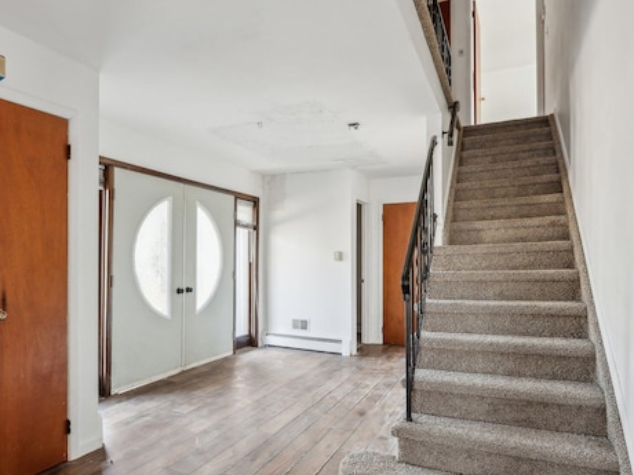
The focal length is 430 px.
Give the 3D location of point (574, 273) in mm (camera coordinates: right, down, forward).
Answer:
(1648, 234, 2786)

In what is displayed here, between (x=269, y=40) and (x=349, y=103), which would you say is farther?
(x=349, y=103)

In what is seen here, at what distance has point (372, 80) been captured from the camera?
10.2 feet

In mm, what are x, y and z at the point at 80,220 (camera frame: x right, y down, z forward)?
(-1486, -101, 2681)

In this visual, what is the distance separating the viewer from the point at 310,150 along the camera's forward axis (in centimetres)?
490

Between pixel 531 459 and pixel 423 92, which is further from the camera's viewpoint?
pixel 423 92

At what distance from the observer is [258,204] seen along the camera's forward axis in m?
6.18

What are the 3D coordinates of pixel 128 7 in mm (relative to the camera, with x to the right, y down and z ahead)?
(-940, -1145, 2191)

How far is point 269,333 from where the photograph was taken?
242 inches

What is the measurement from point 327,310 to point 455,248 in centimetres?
281

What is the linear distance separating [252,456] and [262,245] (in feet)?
12.4

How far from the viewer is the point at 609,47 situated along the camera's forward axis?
227 cm

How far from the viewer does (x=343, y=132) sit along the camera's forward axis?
4.28 meters

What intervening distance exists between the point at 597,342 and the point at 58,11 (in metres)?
3.27

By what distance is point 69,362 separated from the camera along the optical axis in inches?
102

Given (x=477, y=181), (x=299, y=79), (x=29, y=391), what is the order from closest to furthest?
(x=29, y=391) → (x=299, y=79) → (x=477, y=181)

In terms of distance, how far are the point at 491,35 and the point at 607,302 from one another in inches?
242

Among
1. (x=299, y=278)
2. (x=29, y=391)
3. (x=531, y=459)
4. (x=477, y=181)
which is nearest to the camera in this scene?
(x=531, y=459)

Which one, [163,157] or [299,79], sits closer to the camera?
[299,79]

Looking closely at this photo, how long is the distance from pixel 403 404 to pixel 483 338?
123 centimetres

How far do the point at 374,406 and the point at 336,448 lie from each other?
87cm

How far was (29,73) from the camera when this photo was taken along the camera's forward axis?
2456 mm

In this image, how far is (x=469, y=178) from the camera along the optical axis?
4.44 metres
